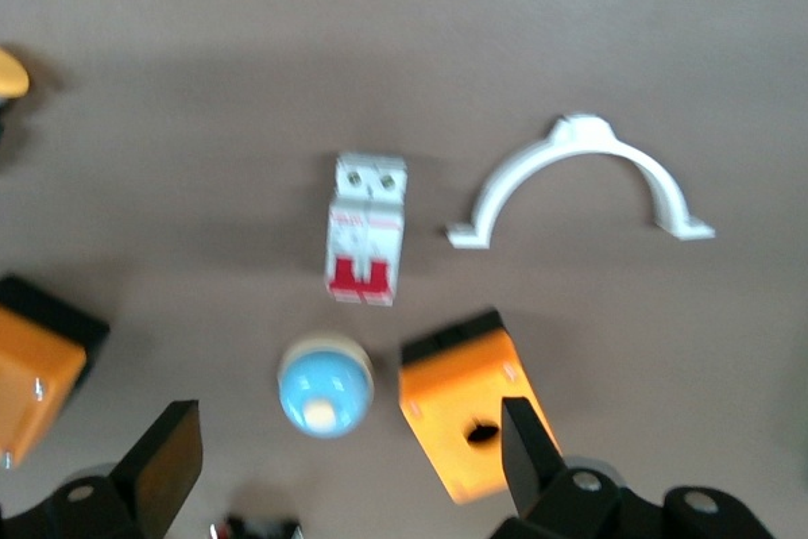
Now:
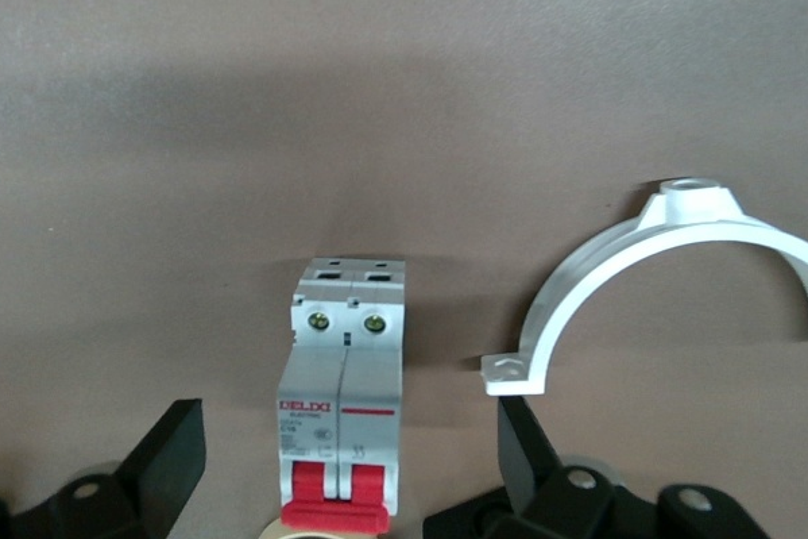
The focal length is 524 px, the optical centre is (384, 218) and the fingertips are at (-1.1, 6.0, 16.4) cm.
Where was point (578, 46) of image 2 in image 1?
[521, 25]
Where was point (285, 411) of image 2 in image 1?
[335, 221]
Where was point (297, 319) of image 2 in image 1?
[340, 177]
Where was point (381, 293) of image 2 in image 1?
[391, 165]
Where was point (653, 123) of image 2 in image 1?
[562, 77]
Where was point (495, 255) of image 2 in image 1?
[460, 157]
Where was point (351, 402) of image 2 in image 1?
[374, 215]
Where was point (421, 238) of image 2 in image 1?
[414, 143]
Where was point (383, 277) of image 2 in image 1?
[391, 162]
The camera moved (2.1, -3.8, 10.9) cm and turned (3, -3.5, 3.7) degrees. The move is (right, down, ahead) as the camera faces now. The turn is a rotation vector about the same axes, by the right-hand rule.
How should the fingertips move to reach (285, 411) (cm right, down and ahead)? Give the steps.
Same point in image 1: (335, 221)
Lens distortion: small
Corrected for the turn = (335, 221) rotated by (-3, 3.5, -3.7) degrees = (368, 251)
Parallax in y = 251 − 411 = -160 px
Pixels from centre = 251 − 218 = 33 px
Depth = (focal length × move down − pixels from centre × move ahead) / parallax = (524 × (-3.8) − 33 × 10.9) / (-160) = (-1991.2 − 359.7) / (-160) = -2350.9 / (-160) = 14.7 cm
Right of the camera = (x − centre x) × depth / focal length = (285 − 384) × 14.7 / 524 = -2.8 cm
Down from the camera = (y − centre y) × depth / focal length = (411 − 218) × 14.7 / 524 = 5.4 cm
Offset = (right, down, depth) − fingertips = (-2.8, 5.4, 14.7) − (-1.1, 6.0, 16.4) = (-1.7, -0.6, -1.7) cm
Would closing now pinch that exact spot? yes
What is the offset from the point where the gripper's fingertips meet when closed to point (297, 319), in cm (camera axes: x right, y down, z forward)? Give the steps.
Same point in image 1: (340, 177)
Lens distortion: small
Corrected for the turn = (340, 177) rotated by (-3, 3.5, -3.7) degrees = (371, 206)
Parallax in y = 206 − 319 = -113 px
Pixels from centre = 206 − 218 = -12 px
Depth = (focal length × move down − pixels from centre × move ahead) / parallax = (524 × (-3.8) − (-12) × 10.9) / (-113) = (-1991.2 − (-130.8)) / (-113) = -1860.4 / (-113) = 16.5 cm
Right of the camera = (x − centre x) × depth / focal length = (297 − 384) × 16.5 / 524 = -2.7 cm
Down from the camera = (y − centre y) × depth / focal length = (319 − 218) × 16.5 / 524 = 3.2 cm
Offset = (right, down, depth) − fingertips = (-2.7, 3.2, 16.5) − (-1.1, 6.0, 16.4) = (-1.6, -2.8, 0.1) cm
Would closing now pinch that exact spot? no
